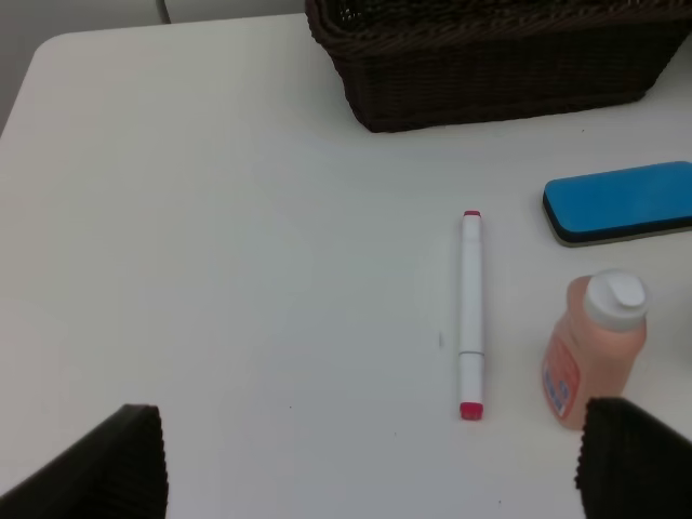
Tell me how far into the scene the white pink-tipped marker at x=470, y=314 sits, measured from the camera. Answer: 41 centimetres.
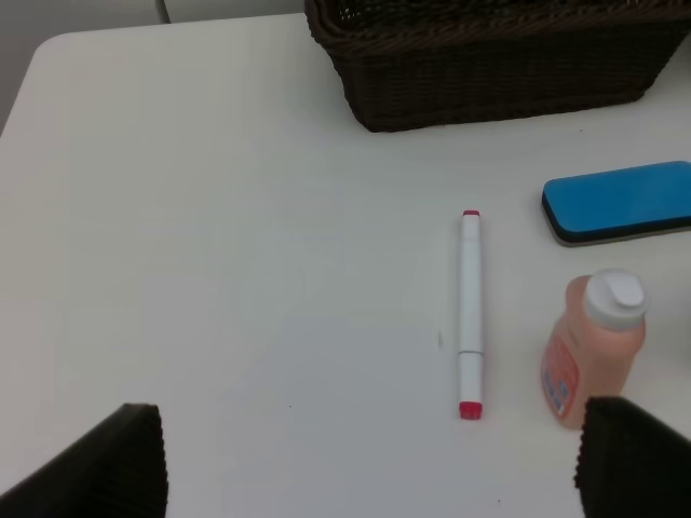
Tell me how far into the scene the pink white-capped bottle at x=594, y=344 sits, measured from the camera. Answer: 31 centimetres.
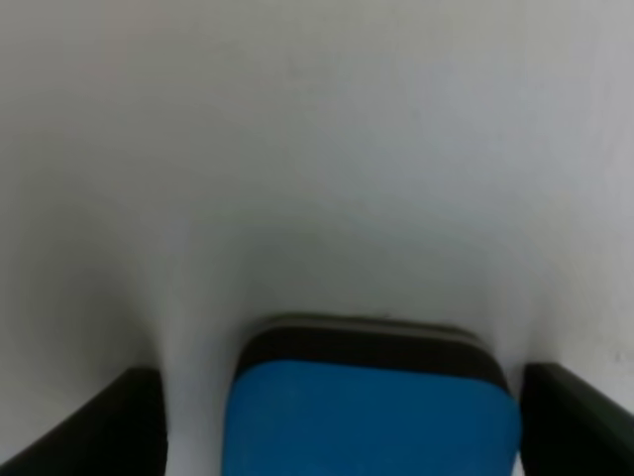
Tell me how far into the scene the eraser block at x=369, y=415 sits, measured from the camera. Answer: 10 centimetres.
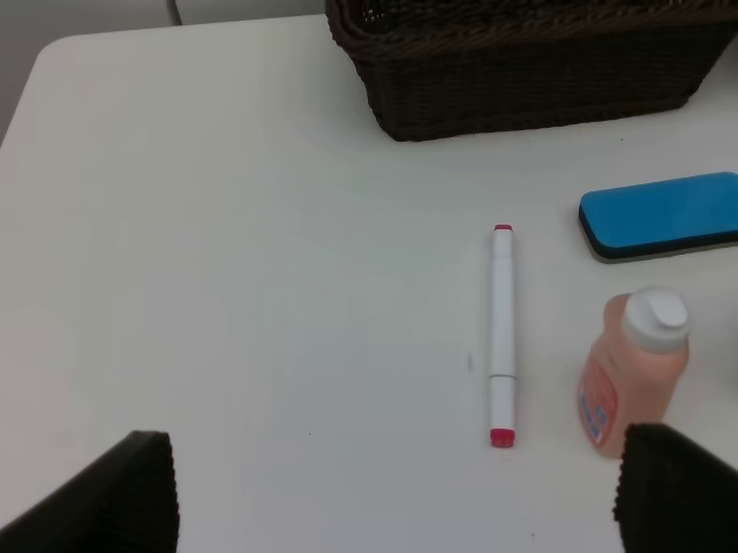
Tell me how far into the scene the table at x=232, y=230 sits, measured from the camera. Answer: 49 centimetres.
